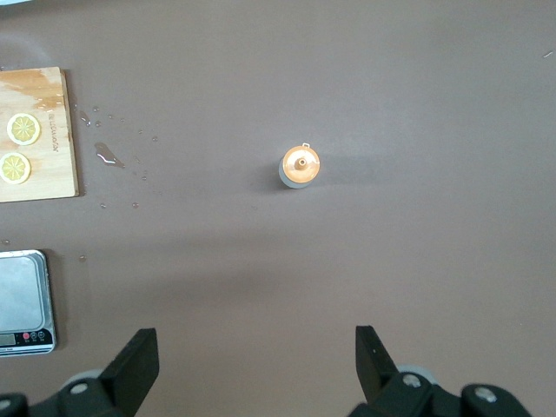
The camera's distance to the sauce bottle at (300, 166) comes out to 469 millimetres.
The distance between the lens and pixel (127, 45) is 623 millimetres.
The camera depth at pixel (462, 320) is 640 millimetres.
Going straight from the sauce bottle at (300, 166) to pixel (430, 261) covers 343 millimetres.
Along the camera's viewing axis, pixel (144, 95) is 629 millimetres out.
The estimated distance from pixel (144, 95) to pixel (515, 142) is 693 millimetres.
